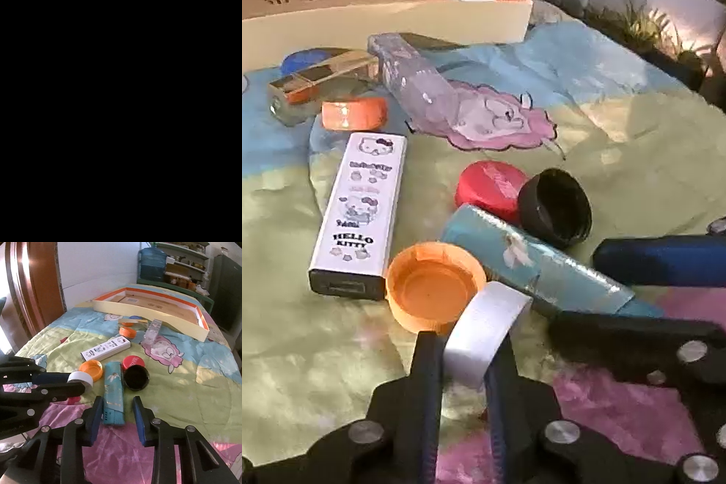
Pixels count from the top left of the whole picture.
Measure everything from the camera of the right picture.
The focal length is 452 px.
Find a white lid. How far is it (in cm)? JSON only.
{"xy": [484, 330], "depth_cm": 11.0}
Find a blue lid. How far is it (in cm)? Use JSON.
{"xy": [306, 61], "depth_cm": 22.3}
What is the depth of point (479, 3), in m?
0.277
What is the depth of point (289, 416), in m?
0.109
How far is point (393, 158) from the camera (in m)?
0.177
